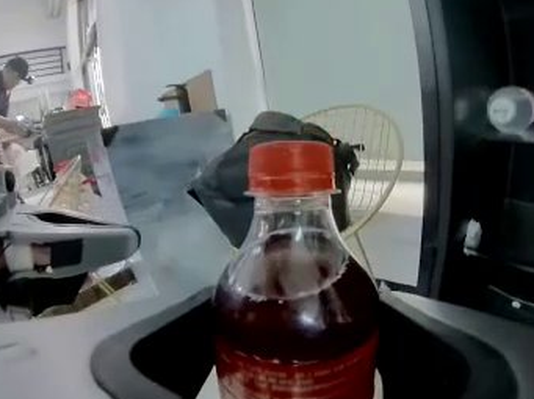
the red cap at column 290, row 166 how wide
Use centimetres. Number only.
2.1
How long is the red cap at column 290, row 166 in reality? Use centimetres. Number only.
3.3
Quick check: how far is the soda bottle at column 293, row 330 from the red cap at column 290, row 166? Use centimetres. Number only.
5.8
Tell me the distance from the viewpoint to the soda bottle at column 293, row 330. Use centimetres. Number only.
7.3
